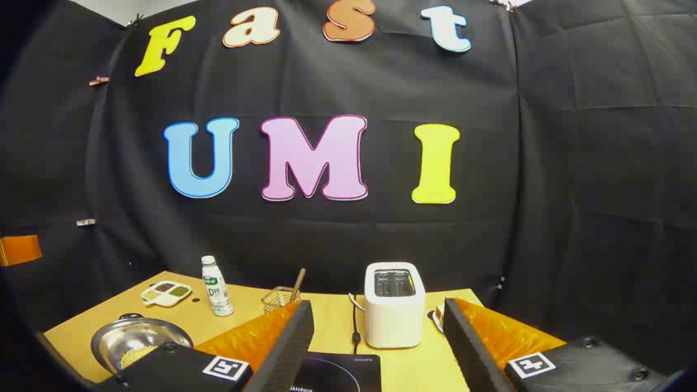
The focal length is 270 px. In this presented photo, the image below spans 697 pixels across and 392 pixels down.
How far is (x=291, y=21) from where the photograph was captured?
87.1 cm

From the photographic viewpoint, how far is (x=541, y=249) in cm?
82.5

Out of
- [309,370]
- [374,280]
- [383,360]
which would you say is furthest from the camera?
[374,280]

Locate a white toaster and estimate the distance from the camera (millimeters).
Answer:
(393,305), 492 millimeters

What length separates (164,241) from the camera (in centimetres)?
92.8

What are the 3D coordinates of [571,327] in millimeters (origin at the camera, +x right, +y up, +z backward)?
(811, -584, -598)

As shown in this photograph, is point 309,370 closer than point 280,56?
Yes

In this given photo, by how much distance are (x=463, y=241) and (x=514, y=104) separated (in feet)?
2.352

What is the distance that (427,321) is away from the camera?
2.033 feet

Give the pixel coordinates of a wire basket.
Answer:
(279, 299)

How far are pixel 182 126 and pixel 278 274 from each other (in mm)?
787

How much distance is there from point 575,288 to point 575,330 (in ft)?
0.668

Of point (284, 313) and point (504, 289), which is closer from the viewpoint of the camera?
point (284, 313)

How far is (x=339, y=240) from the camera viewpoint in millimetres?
980

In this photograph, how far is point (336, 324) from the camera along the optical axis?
65.2 cm

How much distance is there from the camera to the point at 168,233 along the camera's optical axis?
0.933m

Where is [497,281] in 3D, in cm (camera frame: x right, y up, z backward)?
(66.7, -45.6, -101.3)

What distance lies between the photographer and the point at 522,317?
0.856 m

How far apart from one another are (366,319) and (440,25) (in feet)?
4.036
